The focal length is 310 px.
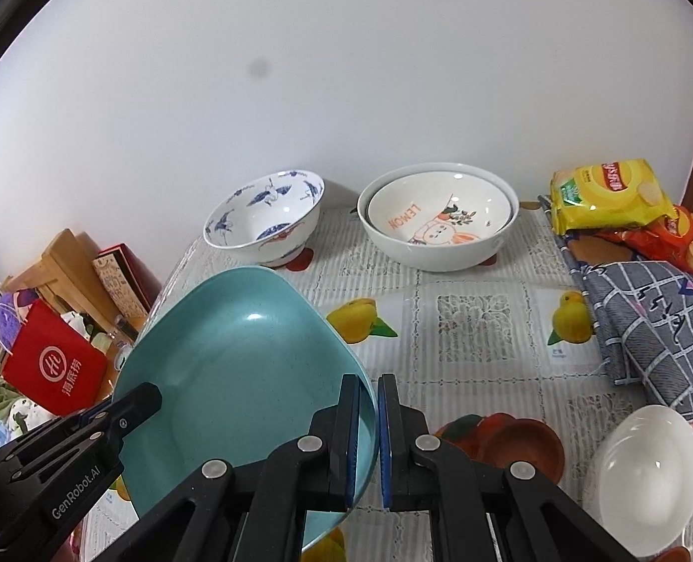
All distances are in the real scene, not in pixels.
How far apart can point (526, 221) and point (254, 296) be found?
391mm

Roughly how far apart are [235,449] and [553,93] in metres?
0.514

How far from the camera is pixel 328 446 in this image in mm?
75

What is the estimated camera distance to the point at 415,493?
59 millimetres

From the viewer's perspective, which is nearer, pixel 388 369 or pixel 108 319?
pixel 388 369

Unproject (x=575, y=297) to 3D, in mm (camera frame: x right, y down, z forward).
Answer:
(251, 13, 271)

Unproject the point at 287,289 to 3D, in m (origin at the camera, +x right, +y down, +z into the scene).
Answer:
(-0.029, 0.004, 0.149)

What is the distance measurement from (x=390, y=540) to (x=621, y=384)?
9.74 inches

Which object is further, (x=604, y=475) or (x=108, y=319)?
(x=108, y=319)

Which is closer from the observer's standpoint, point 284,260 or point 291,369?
point 291,369

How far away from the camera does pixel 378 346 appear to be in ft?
0.992

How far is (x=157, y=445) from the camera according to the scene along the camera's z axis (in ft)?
0.434

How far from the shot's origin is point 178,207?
0.544m

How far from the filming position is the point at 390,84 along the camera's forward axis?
0.349m

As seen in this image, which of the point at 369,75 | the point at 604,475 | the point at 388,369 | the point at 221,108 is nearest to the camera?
the point at 604,475

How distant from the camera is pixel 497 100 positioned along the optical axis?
13.02 inches

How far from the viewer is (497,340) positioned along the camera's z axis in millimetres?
274

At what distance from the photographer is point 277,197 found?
0.475 metres

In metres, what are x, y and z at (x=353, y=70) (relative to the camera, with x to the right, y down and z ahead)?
(0.004, -0.284, 0.343)

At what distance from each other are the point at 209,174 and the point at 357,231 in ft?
0.952

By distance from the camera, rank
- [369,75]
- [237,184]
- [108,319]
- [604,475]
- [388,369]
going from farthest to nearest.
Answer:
[108,319] → [237,184] → [369,75] → [388,369] → [604,475]

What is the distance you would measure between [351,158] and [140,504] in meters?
0.466

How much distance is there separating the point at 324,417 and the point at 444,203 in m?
0.389
